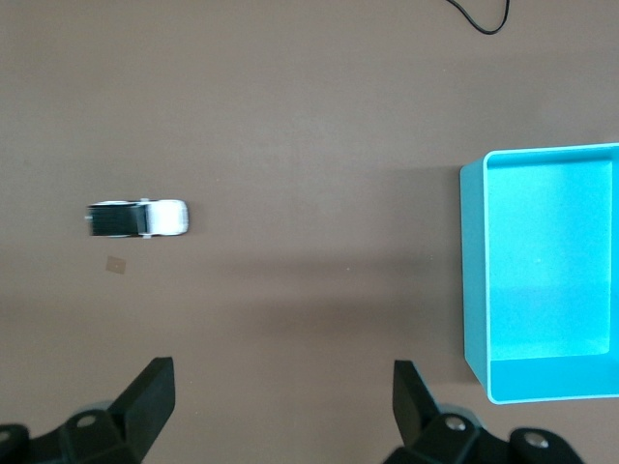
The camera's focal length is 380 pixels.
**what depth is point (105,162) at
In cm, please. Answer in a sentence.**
Point (105,162) is at a depth of 54.8 cm.

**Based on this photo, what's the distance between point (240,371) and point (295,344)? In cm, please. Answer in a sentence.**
The real-world distance between point (240,371) and point (295,344) is approximately 9.6 cm.

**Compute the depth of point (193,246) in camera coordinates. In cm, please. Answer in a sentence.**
Along the camera's viewing axis, point (193,246) is 55.8 cm out.

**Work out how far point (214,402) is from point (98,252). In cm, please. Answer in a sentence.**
The direct distance between point (214,402) and point (98,252) works out to 29.1 cm.

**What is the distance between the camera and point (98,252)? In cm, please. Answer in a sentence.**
From the lens, point (98,252) is about 56.1 cm away.

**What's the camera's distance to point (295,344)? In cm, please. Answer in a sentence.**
From where the picture was taken, point (295,344) is about 57.0 cm away.

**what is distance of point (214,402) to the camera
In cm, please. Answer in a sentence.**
The camera sees point (214,402) at a depth of 58.1 cm.

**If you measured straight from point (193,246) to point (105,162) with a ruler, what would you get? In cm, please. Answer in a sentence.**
Point (193,246) and point (105,162) are 17.8 cm apart.

